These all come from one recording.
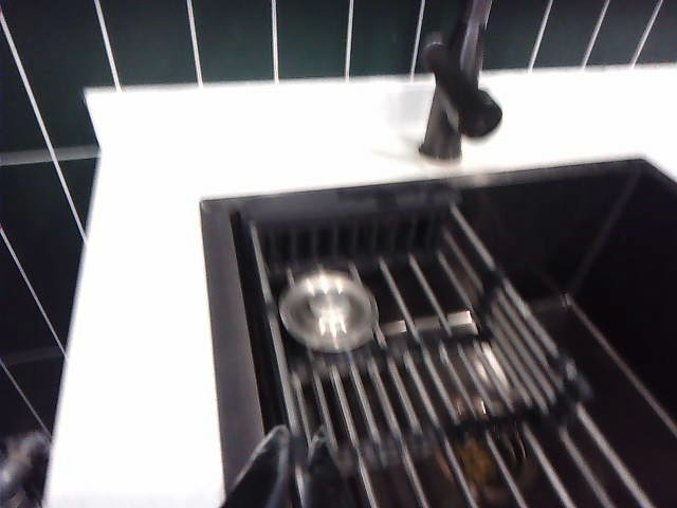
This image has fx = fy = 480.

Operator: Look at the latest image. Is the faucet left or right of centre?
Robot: Right
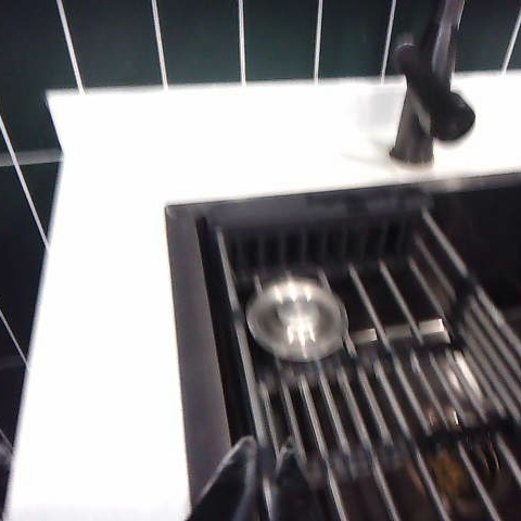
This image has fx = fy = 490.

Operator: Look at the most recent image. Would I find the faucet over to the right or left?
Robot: Right
